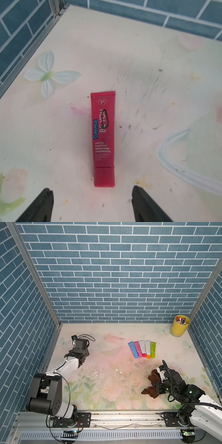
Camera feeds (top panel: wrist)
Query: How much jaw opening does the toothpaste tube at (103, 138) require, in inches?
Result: Approximately 1.4 in
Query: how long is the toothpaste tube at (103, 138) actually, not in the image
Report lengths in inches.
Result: Approximately 5.8 in
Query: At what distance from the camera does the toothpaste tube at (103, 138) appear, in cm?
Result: Approximately 19.5 cm
